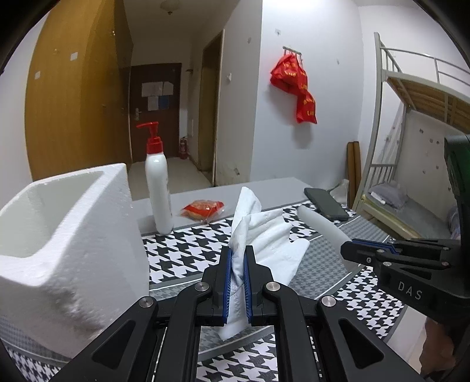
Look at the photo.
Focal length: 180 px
Question: If the white pump bottle at <159, 188> had been mistakenly moved to exactly where the crumpled white tissue is, which way would it need to go back in the image, left or right? Format: JSON
Answer: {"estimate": "left"}

Question: If an ultrasonic sensor beside the lens pinged both, which echo would return last: the red packet at <203, 209> or the crumpled white tissue? Format: JSON
Answer: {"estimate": "the red packet"}

Question: Gust hitting the dark phone on its centre-facing side: would it move right or left in the photo? Format: JSON
Answer: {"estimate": "right"}

Question: Subtracting the camera distance of the white pump bottle at <159, 188> from that of the crumpled white tissue, is the result negative or positive? Format: JSON
Answer: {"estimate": "negative"}

Question: If the image were flipped horizontally, which would be further left, the white pump bottle at <159, 188> or the dark phone? Format: JSON
Answer: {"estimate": "the dark phone"}

